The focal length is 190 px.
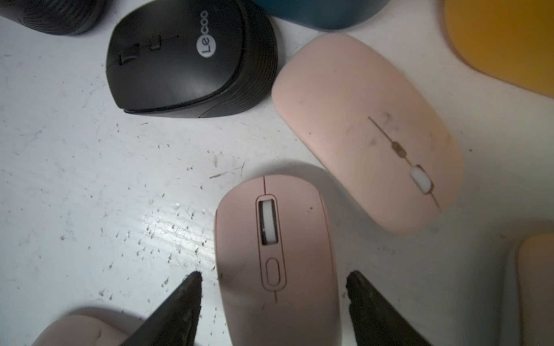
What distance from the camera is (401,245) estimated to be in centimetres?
11.4

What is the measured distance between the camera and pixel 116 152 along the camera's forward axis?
125mm

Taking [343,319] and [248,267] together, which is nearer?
[248,267]

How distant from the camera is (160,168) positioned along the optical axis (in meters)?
0.123

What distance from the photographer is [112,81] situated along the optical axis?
0.352 ft

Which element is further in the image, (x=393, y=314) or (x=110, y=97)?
(x=110, y=97)

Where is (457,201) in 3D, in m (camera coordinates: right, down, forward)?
(0.106, 0.017, 0.113)

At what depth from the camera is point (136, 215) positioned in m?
0.123

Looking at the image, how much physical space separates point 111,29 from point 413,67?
0.192m

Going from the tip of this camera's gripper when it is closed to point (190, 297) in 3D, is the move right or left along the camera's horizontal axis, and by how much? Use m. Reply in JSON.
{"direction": "left", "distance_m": 0.037}

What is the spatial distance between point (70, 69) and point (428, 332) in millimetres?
270

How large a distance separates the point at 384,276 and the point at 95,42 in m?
0.228

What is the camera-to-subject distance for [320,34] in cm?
11.7

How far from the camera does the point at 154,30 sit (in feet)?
0.318

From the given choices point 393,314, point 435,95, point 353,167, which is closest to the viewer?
point 393,314

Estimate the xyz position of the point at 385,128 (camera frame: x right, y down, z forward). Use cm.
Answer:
(5.1, -1.9, 9.1)

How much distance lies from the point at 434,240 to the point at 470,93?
0.083 metres

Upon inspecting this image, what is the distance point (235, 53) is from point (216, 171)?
0.062m

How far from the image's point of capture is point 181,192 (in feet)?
0.400

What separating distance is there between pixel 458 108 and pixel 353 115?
2.88 inches

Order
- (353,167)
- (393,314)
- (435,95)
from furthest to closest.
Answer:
(435,95)
(353,167)
(393,314)

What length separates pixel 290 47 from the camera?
0.119m

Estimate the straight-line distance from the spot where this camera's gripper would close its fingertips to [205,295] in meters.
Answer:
0.055

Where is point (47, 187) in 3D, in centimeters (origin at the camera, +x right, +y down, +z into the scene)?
(-15.0, 1.0, 12.7)

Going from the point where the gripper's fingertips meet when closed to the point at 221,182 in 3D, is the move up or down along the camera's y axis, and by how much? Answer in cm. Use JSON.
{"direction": "up", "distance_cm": 4.4}

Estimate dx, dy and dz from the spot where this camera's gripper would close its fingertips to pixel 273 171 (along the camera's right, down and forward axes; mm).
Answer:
(-2, -51, 23)

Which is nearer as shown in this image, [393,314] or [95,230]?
[393,314]
